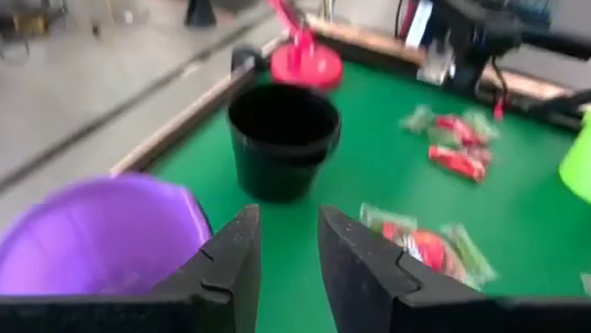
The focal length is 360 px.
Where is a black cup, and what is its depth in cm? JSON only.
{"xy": [282, 137], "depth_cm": 54.4}
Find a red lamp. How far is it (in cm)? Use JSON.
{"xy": [305, 63], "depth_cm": 70.5}
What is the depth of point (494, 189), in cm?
52.5
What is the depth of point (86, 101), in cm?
203.2
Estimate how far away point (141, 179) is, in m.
0.329
